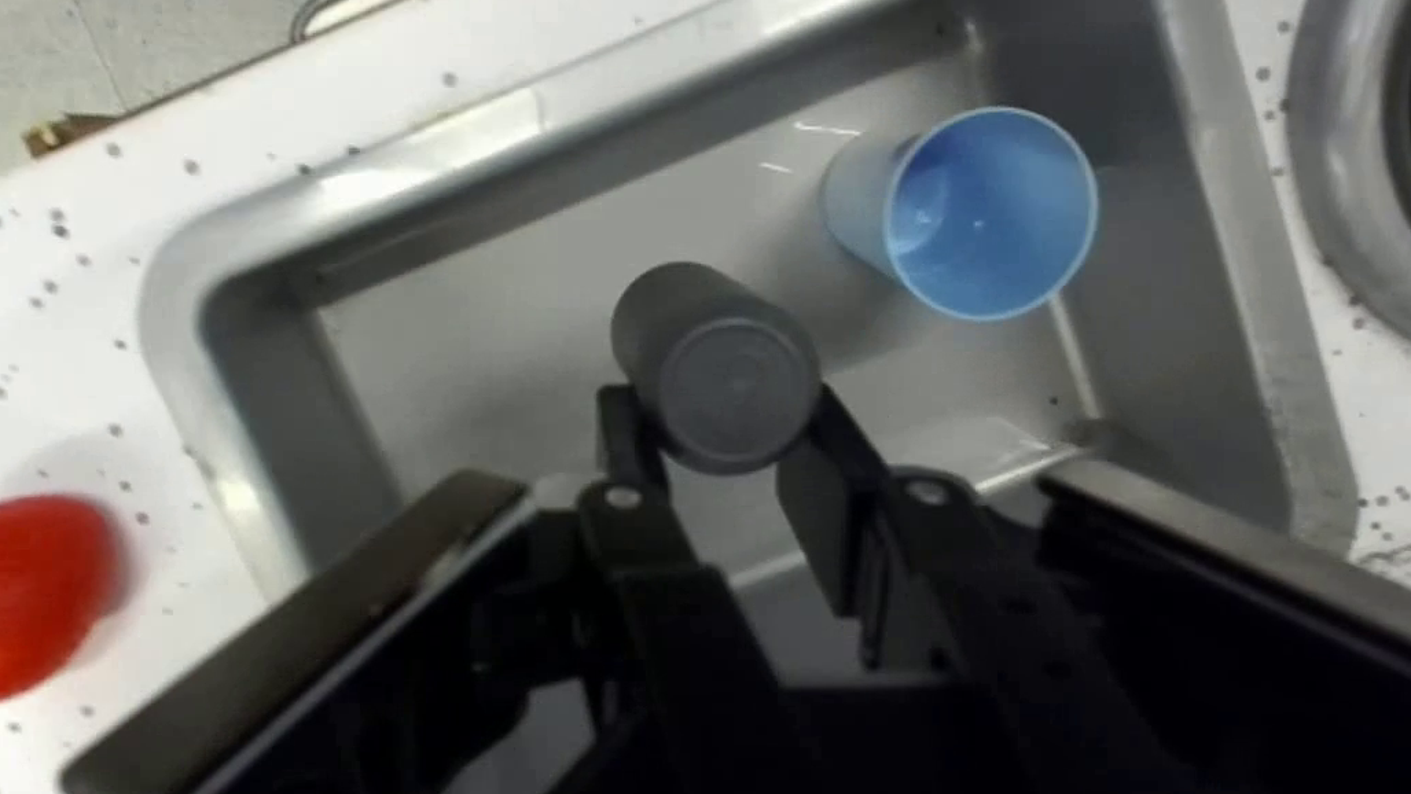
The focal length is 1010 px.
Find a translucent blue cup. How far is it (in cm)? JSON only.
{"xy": [978, 212], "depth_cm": 26.1}
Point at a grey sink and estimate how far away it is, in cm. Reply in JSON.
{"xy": [491, 327], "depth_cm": 29.5}
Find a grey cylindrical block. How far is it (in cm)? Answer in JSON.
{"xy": [721, 374], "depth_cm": 14.9}
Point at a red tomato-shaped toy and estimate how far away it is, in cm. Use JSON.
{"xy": [6, 595], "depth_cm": 22.2}
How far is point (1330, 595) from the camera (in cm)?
10.5
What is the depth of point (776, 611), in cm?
29.8
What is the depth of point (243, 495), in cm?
23.8
